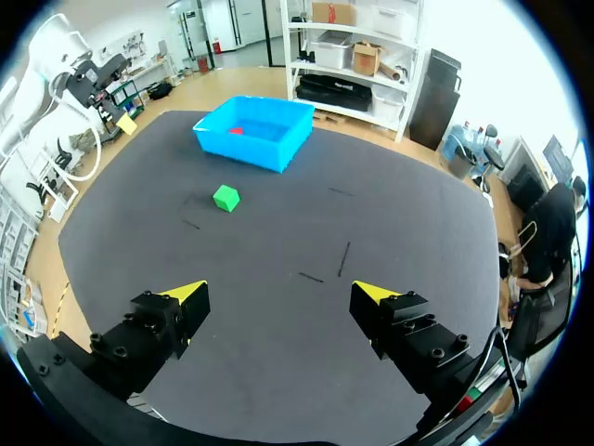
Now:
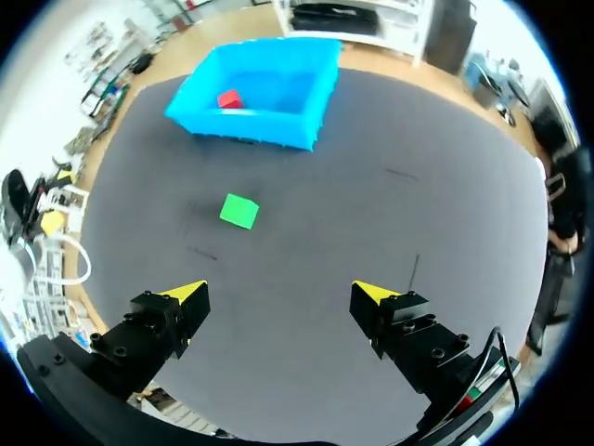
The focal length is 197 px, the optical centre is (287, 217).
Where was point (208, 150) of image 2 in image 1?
[213, 163]
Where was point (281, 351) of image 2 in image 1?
[231, 306]
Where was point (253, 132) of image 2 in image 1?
[247, 154]
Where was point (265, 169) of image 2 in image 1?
[249, 179]
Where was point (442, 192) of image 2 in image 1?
[372, 204]
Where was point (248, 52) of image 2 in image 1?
[256, 104]
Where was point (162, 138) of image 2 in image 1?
[179, 149]
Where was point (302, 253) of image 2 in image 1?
[262, 230]
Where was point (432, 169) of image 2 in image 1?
[365, 190]
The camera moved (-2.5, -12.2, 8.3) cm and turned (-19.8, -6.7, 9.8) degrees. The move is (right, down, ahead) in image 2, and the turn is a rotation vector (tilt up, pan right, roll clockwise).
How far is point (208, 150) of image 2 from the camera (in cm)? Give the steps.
Match in image 1: (213, 163)
Lens distortion: too large to triangulate
Estimated depth ≈ 27.7 cm
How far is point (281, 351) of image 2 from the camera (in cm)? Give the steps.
Match in image 1: (231, 306)
Lens distortion: too large to triangulate
Estimated depth ≈ 19.8 cm
